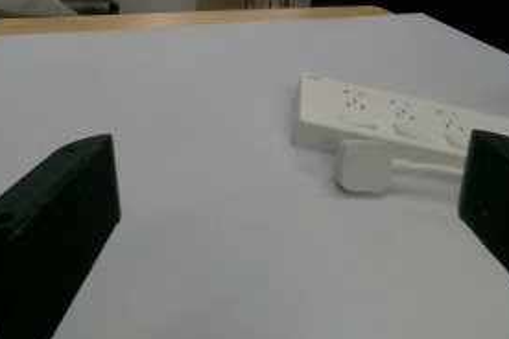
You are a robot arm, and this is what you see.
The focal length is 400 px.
Before I pick it up, is the plug wider than 70 millimeters?
Options: Yes | No
No
Could you estimate how far the plug is from the camera?
Options: 666 millimeters | 1031 millimeters | 278 millimeters | 431 millimeters
278 millimeters
